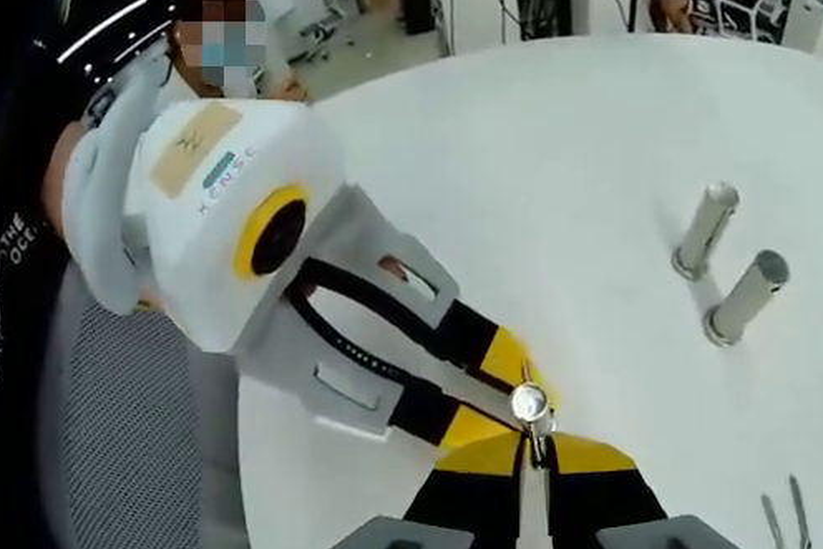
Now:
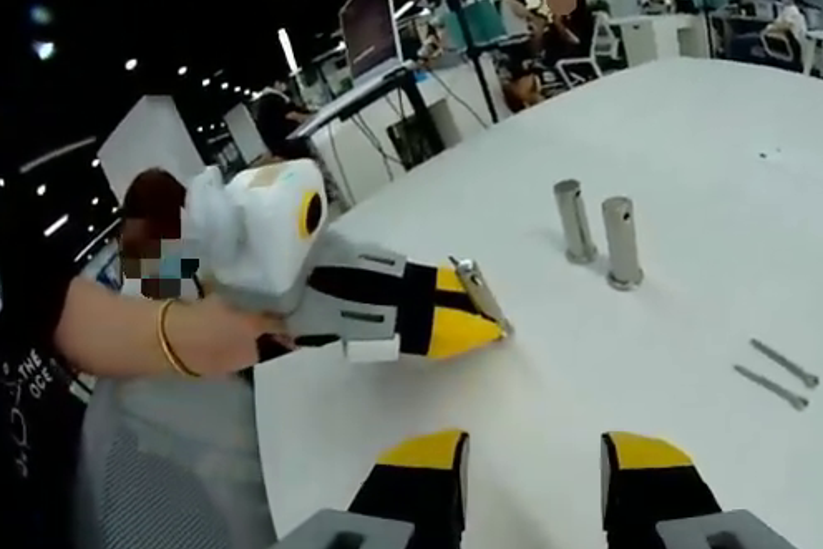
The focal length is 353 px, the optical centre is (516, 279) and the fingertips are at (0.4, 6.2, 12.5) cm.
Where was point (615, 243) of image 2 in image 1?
[741, 294]
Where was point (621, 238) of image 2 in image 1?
[752, 297]
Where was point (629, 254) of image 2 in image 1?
[746, 312]
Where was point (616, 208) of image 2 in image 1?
[772, 275]
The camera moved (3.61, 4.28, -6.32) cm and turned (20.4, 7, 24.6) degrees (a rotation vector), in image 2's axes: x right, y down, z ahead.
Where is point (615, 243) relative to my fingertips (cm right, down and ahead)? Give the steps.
In image 1: (741, 294)
Lens distortion: too large to triangulate
Estimated depth ≈ 22.1 cm
Right of the camera ≈ 6.4 cm
Down from the camera ≈ -2.3 cm
From the fingertips = (right, down, depth) - fingertips = (6.4, -2.3, 22.1) - (0.4, 6.2, 12.5) = (6.0, -8.5, 9.6) cm
Between the fingers? no
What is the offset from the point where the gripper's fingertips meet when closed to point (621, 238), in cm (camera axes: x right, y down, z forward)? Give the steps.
In image 1: (752, 297)
Lens distortion: too large to triangulate
Estimated depth ≈ 21.5 cm
Right of the camera ≈ 6.6 cm
Down from the camera ≈ -2.6 cm
From the fingertips = (right, down, depth) - fingertips = (6.6, -2.6, 21.5) - (0.4, 6.2, 12.5) = (6.2, -8.8, 9.0) cm
Between the fingers? no
